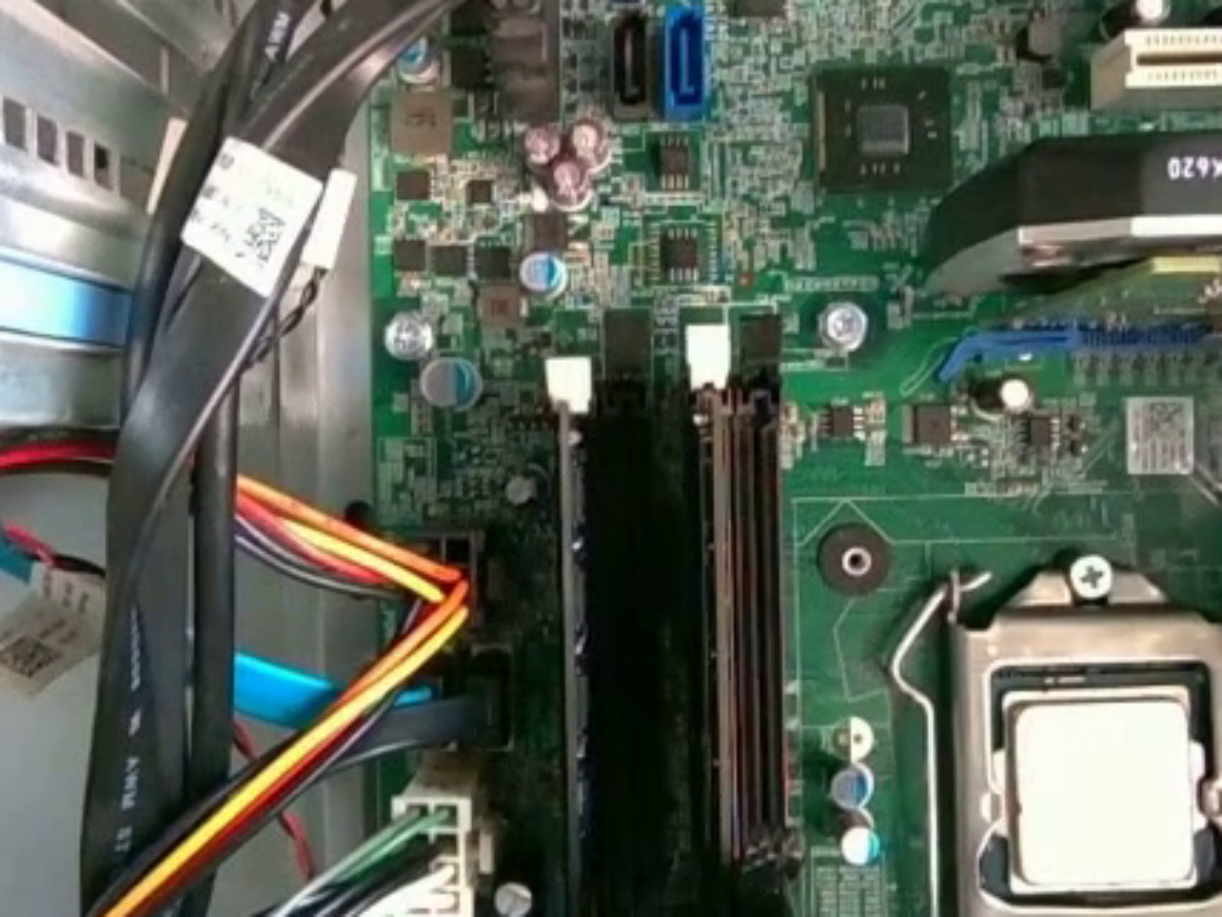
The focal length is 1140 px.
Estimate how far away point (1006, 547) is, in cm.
18.5
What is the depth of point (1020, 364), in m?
0.18
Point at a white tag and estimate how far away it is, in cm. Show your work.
Position in the image: (252, 212)
Edges: (223, 271), (276, 160)
Span in pixels = √((276 - 223)² + (271 - 160)²) = 123 px
Physical span ≈ 1.3 cm
Distance = focal length · physical span / span in pixels = 1140 · 1.3 / 123 = 12.0 cm
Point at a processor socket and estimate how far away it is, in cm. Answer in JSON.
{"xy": [1094, 824], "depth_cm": 17.8}
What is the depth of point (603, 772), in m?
0.18
